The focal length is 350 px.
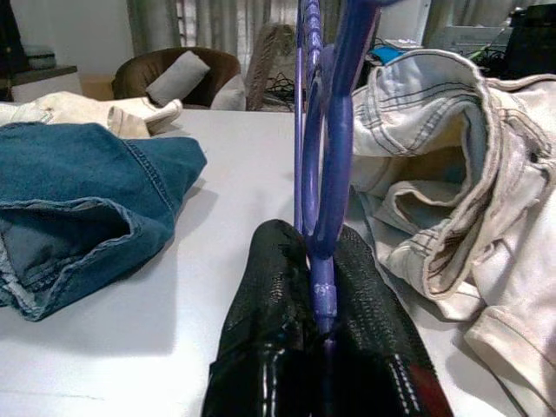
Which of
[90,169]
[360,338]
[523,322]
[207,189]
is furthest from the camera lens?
[207,189]

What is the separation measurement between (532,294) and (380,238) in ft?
0.405

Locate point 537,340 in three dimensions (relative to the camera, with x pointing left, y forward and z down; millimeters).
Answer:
(-139, 187, 71)

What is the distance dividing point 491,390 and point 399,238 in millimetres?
132

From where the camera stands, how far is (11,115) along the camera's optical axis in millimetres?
459

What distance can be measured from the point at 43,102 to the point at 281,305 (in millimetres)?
593

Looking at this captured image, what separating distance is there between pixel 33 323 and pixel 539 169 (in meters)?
0.353

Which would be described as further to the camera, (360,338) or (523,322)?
(523,322)

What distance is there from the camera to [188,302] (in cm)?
24.9

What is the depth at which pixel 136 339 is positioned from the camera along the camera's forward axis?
0.220m

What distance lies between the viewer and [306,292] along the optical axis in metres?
0.066

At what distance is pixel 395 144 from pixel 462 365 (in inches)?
5.87

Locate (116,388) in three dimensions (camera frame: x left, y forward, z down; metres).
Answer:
(0.088, 0.191, 0.099)

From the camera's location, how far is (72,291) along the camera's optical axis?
23.7cm

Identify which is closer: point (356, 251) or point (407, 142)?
point (356, 251)

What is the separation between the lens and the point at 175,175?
1.100ft

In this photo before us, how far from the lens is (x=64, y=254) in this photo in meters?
0.247

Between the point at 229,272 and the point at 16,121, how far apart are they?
387 mm

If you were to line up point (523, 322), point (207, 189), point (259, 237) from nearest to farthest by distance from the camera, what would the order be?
point (259, 237)
point (523, 322)
point (207, 189)

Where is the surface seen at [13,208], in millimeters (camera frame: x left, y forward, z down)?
(168, 222, 1)

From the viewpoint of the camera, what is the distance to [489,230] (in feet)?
0.738

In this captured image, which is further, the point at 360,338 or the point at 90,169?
the point at 90,169

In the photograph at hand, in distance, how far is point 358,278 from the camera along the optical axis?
0.068m
